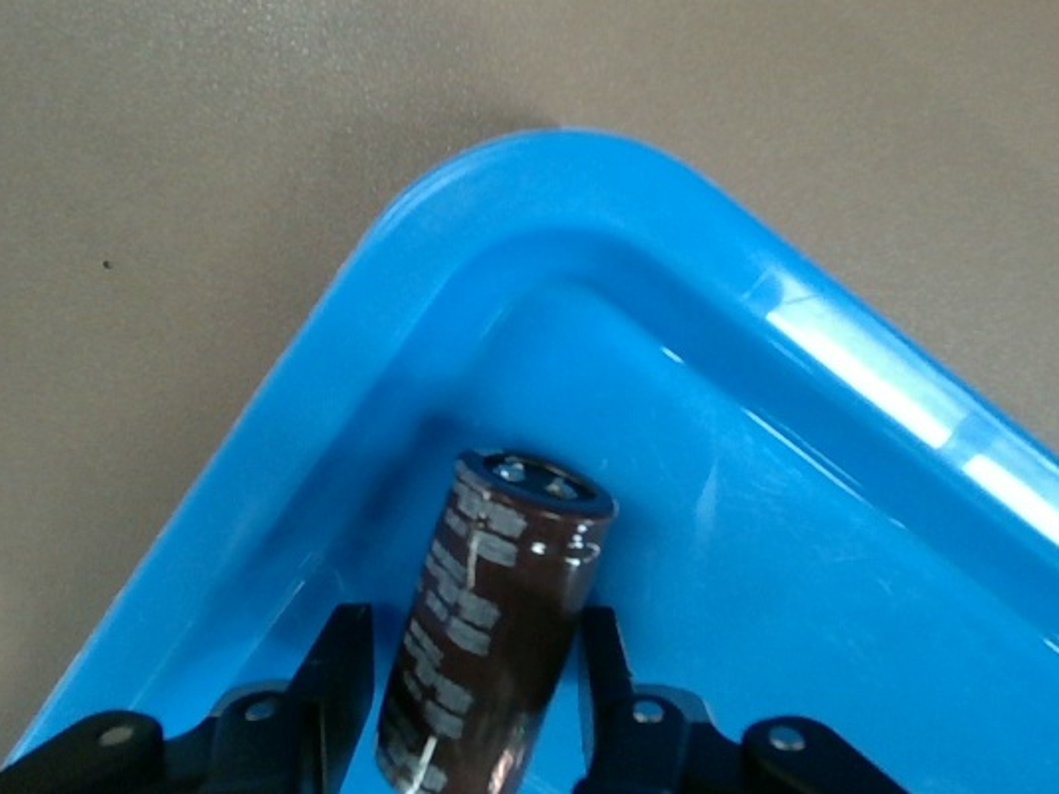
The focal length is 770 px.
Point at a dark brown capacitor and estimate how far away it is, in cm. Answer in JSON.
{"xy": [511, 559], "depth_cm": 12.7}
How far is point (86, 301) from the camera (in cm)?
15.2
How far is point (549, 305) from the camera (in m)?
0.14
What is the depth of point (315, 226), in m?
0.15
